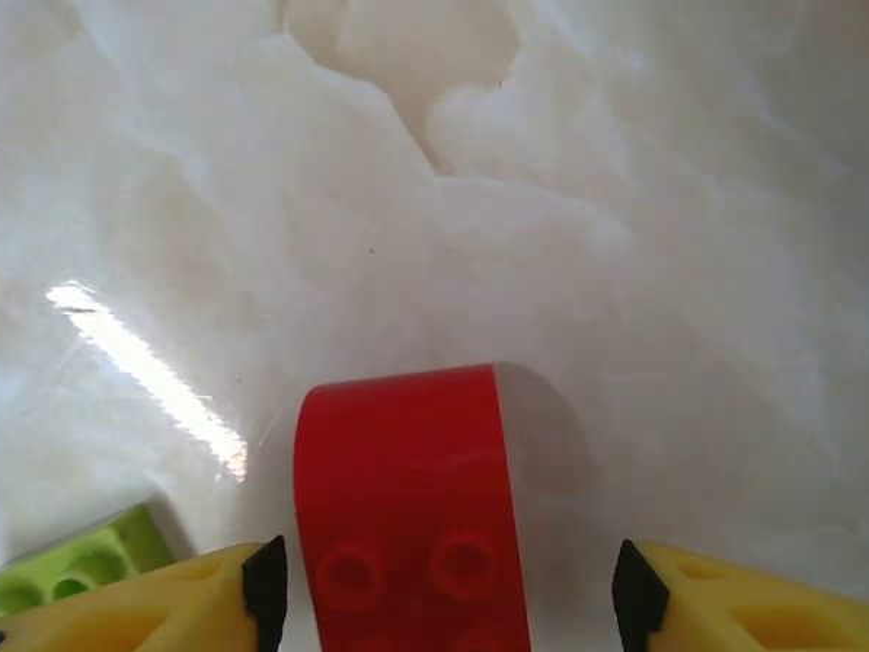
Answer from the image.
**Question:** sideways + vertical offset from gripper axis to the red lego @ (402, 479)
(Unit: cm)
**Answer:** Left: 0.6cm, up: 2.5cm.

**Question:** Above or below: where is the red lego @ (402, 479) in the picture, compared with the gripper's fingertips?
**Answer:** Above.

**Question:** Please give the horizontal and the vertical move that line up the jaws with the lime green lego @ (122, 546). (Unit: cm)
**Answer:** Left: 5.5cm, up: 0.2cm.

